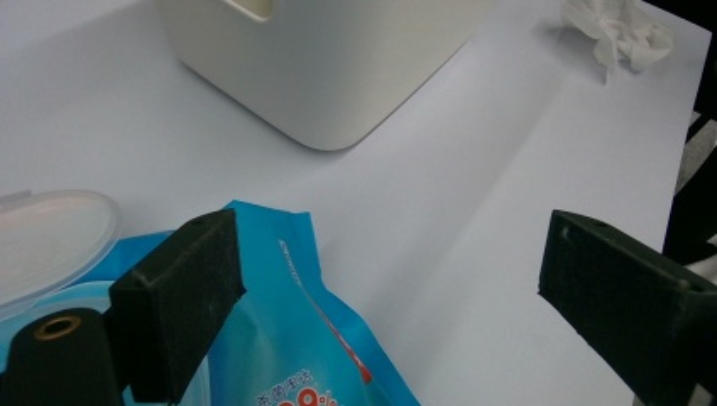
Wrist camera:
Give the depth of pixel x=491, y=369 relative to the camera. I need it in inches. 7.5 in
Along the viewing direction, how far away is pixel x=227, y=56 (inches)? 8.6 in
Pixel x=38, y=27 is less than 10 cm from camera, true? no
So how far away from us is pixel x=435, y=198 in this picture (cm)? 24.4 cm
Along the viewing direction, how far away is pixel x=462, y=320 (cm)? 20.2 cm
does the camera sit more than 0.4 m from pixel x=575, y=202 no
